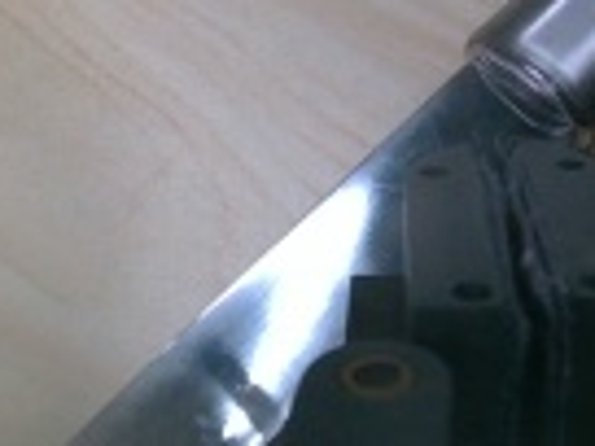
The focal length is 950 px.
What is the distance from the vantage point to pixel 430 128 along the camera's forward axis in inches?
4.22

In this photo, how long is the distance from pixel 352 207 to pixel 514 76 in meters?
0.023

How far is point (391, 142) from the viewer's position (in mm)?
109

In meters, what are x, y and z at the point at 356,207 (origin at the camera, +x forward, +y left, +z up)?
(0.106, -0.007, 0.002)

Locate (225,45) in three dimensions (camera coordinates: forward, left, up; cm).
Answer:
(14.2, 1.0, 2.6)

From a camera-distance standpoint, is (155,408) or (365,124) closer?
(155,408)

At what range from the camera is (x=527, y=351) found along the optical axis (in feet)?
0.250

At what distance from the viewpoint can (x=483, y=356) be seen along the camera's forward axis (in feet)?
0.245

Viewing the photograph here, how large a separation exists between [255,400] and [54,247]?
0.165 feet

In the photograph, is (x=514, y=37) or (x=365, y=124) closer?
(x=514, y=37)

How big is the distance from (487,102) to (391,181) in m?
0.014

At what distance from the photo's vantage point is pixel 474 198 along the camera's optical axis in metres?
0.090

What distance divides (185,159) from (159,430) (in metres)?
0.049

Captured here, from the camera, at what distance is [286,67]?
139 millimetres

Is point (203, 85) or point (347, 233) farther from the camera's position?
point (203, 85)

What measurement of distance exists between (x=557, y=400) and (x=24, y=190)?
0.288 feet

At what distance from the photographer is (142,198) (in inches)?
5.27

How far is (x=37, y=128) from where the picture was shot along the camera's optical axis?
0.463 ft

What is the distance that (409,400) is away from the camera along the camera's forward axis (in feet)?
0.222

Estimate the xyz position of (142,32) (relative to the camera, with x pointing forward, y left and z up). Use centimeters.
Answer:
(14.5, 2.3, 2.9)
